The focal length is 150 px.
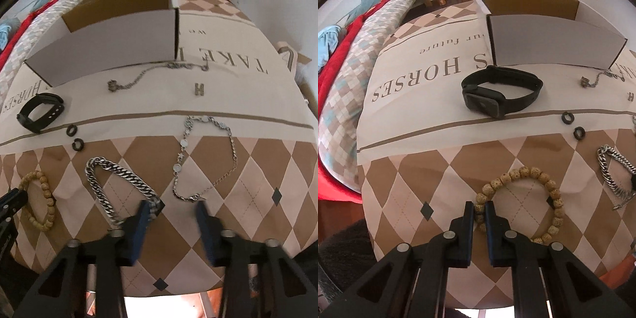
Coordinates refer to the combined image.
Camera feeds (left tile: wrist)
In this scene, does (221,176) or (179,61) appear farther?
(179,61)

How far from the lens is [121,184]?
0.418 ft

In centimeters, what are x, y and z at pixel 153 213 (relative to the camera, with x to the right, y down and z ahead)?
(-0.5, 4.5, 12.0)

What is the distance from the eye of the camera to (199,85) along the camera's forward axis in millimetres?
139

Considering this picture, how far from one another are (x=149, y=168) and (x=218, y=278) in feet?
0.421

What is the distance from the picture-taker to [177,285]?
0.349 ft

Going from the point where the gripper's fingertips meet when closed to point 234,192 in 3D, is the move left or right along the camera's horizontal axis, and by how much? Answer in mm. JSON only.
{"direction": "right", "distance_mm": 54}

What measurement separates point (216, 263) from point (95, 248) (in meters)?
0.060

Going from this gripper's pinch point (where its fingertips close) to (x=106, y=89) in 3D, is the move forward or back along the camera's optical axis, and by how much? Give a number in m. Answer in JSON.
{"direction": "forward", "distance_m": 0.019}

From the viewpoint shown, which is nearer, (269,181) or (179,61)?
(269,181)

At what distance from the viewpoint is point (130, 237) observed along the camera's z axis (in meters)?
0.071

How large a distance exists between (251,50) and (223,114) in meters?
0.141

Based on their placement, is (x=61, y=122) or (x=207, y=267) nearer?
(x=207, y=267)

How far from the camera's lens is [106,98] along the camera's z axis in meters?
0.144

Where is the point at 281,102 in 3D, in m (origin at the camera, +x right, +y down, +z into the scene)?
(0.148, -0.073, 0.130)

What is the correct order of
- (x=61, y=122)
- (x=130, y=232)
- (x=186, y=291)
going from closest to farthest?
(x=130, y=232), (x=186, y=291), (x=61, y=122)

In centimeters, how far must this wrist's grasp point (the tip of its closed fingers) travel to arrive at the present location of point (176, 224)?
1.5

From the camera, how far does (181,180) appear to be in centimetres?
12.5

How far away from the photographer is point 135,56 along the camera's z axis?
144mm

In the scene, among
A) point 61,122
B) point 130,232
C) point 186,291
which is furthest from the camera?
point 61,122

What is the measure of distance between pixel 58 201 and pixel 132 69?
16.3cm

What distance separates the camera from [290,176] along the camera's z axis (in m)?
0.115

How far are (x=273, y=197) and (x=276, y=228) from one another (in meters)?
0.036

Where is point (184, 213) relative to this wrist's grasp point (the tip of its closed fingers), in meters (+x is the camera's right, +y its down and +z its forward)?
(0.009, 0.003, -0.007)

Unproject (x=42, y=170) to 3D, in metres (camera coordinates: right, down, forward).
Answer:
(-0.136, 0.011, 0.137)

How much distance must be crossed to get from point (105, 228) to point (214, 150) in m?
0.122

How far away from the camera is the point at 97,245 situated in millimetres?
65
